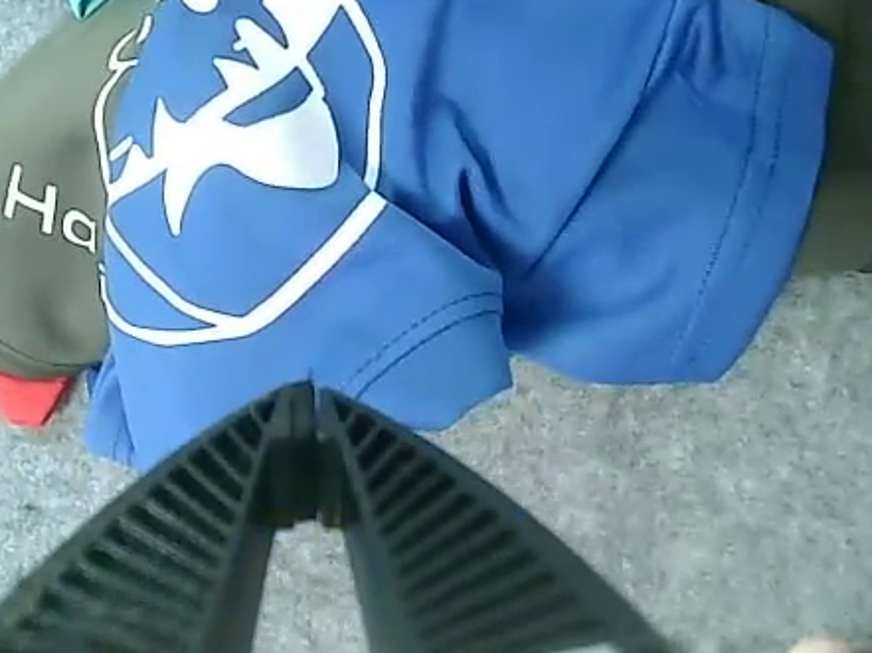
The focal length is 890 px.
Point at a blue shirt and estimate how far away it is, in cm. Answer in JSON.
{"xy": [451, 117], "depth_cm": 24.0}
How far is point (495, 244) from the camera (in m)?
0.243
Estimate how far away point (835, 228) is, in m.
0.233
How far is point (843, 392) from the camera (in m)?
0.246
